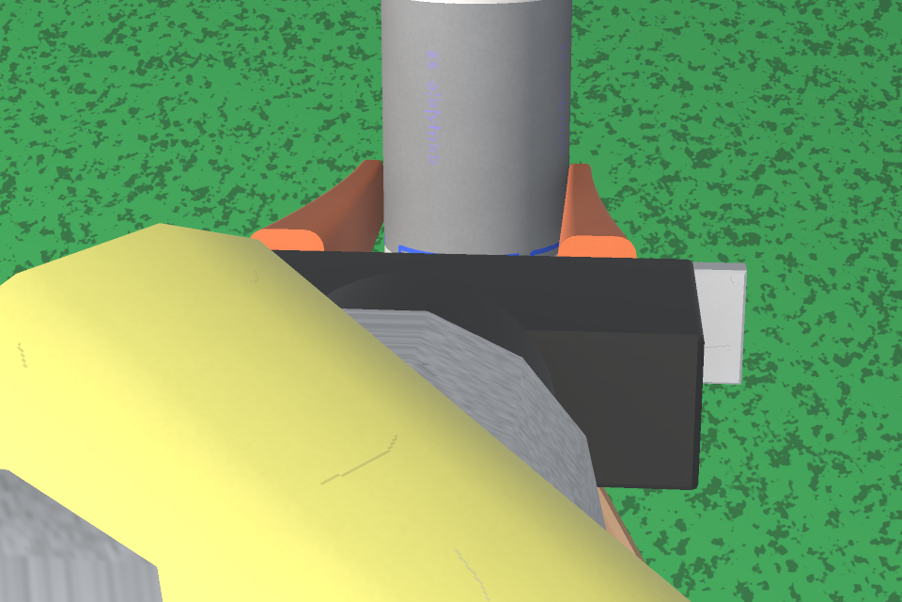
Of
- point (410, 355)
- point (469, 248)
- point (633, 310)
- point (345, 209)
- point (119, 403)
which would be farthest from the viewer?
point (469, 248)

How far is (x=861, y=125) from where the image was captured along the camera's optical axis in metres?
1.70

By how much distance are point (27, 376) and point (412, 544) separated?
4.2cm

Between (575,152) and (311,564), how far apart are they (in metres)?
1.54

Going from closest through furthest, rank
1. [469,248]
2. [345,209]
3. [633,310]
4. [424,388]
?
[424,388] → [633,310] → [345,209] → [469,248]

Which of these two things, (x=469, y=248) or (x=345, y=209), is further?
(x=469, y=248)

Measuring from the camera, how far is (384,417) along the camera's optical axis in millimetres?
184

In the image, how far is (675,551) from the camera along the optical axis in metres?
1.45

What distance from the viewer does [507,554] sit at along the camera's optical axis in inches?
6.81

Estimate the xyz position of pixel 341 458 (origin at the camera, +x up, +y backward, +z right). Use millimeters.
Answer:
(-16, -177, -11)

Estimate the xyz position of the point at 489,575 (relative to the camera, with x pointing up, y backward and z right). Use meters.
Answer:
(-0.026, -0.170, 0.004)

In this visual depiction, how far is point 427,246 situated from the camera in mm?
433

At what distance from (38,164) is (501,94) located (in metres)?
1.35

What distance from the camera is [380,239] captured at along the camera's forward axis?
164.1 centimetres

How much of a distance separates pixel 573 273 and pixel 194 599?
0.590 feet

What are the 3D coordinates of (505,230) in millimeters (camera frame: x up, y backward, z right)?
(17, -430, 13)

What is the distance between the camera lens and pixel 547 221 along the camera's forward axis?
43.6cm

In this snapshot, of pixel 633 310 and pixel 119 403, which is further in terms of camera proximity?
pixel 633 310

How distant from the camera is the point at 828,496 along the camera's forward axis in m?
1.48

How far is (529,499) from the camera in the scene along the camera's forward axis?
0.19m

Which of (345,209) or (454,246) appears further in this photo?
(454,246)

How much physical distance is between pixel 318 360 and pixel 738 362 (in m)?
0.18

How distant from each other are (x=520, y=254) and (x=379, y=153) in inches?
50.20
